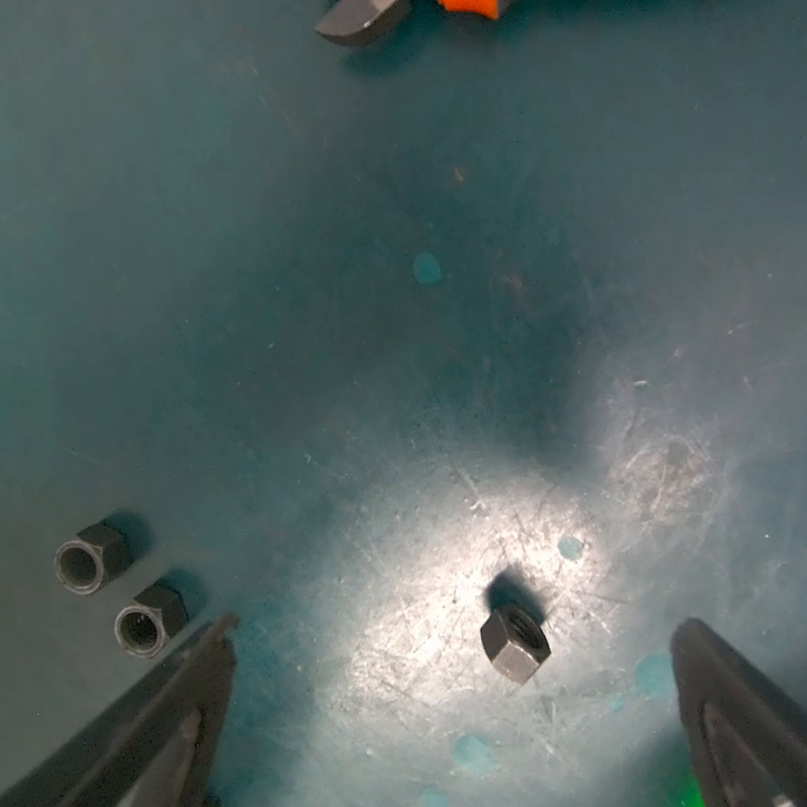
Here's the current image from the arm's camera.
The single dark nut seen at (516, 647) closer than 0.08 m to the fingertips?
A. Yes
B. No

A.

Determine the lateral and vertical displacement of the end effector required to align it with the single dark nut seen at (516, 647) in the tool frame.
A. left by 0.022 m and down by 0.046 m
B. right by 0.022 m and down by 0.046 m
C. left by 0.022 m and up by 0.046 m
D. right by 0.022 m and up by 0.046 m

B.

